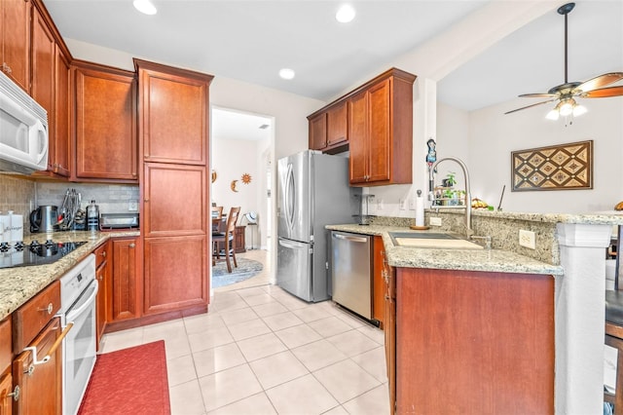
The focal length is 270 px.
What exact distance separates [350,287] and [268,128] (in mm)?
4188

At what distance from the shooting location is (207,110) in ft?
8.93

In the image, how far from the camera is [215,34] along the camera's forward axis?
2.61m

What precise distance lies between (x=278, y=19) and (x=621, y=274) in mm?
2877

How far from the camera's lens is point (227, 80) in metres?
3.45

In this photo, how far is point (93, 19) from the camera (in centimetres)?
237

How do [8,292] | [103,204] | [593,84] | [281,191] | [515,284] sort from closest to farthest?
[8,292] < [515,284] < [593,84] < [103,204] < [281,191]

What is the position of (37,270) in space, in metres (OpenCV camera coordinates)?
(-1.10, 0.25, 1.06)

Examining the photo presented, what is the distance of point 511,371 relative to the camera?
1032 mm

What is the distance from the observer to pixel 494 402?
3.44ft

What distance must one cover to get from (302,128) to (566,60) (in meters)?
3.02

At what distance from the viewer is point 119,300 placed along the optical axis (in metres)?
2.34

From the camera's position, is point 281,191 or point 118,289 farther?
point 281,191

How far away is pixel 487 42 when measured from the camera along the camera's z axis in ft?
7.41

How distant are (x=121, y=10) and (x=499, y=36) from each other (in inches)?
125

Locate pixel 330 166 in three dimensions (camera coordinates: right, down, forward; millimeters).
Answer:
(226, -492, 3150)

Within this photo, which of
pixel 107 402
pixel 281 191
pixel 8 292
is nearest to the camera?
pixel 8 292

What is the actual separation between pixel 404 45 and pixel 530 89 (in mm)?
2494

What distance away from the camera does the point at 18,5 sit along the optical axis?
1568 mm

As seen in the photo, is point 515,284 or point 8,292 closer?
point 8,292

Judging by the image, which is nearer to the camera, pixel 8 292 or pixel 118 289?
pixel 8 292

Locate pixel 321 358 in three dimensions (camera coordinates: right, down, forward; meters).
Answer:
(0.08, 1.13, 1.98)

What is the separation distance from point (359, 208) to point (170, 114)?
2370 millimetres
